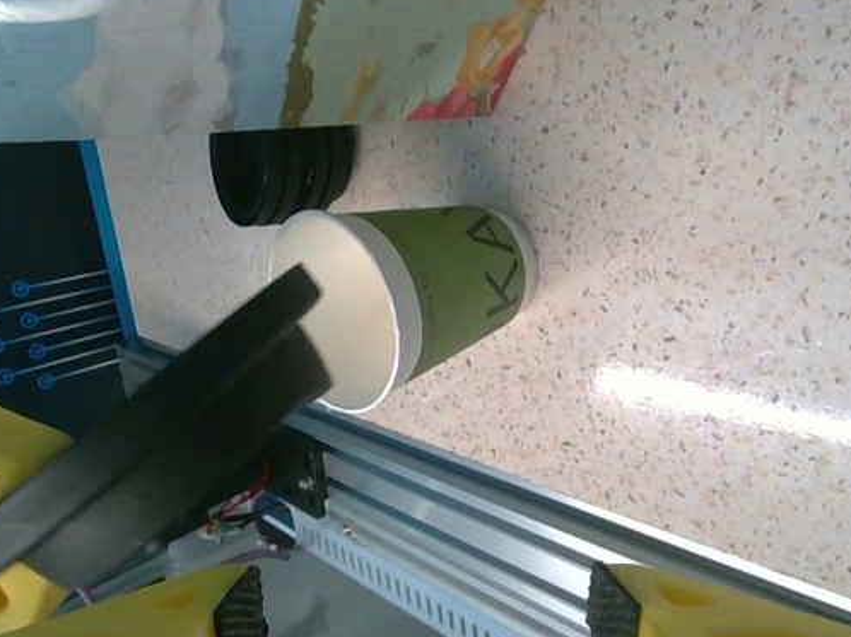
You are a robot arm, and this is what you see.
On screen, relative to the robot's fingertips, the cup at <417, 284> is higher.
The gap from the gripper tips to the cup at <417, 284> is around 18.0 cm.
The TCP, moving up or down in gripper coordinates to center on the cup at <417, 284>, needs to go 2.2 cm down.
